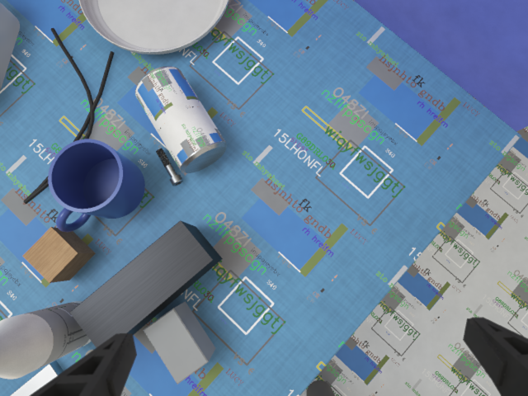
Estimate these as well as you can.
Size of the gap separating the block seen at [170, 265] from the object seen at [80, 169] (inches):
2.7 inches
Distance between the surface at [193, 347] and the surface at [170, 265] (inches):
3.8 inches
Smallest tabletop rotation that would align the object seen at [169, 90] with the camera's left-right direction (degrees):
58 degrees
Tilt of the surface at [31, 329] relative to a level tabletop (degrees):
66 degrees
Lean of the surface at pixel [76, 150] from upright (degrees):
0 degrees
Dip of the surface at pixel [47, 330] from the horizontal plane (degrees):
90 degrees
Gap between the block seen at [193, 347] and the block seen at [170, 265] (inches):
0.3 inches
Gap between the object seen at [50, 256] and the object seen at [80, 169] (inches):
0.2 inches
